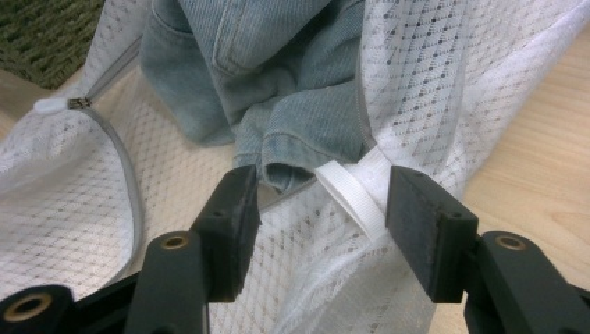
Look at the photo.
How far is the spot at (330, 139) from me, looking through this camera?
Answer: 158 mm
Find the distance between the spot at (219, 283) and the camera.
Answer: 72 mm
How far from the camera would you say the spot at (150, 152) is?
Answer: 209 mm
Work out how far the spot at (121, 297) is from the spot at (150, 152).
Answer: 164 mm
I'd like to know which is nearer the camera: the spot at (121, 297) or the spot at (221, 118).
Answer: The spot at (121, 297)
